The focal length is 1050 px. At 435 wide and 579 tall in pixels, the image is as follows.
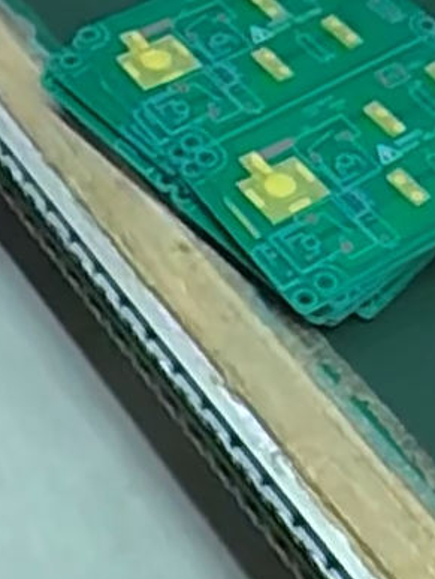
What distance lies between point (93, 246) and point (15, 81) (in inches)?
3.62

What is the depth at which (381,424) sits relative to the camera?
1.224 feet

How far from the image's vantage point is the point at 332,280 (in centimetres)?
38.5

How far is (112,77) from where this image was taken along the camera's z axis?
0.445m

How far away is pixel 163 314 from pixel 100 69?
0.112 m

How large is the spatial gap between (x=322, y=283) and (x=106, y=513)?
0.165 meters

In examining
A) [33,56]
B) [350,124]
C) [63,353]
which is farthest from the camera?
[63,353]

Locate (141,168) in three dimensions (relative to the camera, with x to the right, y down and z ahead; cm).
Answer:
(-3.0, -4.8, 43.3)

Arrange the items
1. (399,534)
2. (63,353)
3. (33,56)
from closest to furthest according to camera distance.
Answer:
(399,534) < (33,56) < (63,353)

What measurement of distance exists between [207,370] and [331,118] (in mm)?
117

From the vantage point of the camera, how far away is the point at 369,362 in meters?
0.393

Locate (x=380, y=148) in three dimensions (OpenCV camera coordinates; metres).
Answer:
(0.065, -0.056, 0.423)

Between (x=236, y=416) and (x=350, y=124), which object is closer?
(x=236, y=416)

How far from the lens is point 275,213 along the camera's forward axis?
0.404m

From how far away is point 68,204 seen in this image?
444mm

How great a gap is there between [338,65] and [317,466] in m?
0.181

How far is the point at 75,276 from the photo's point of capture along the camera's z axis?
470mm

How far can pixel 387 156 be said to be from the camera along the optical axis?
0.421 meters

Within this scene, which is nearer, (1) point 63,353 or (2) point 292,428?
(2) point 292,428

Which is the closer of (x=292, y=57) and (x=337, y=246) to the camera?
(x=337, y=246)

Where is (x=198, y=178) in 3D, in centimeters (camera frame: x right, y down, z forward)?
(-0.7, -4.3, 41.7)

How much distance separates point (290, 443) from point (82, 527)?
0.145 meters

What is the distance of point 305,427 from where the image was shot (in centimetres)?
37.6
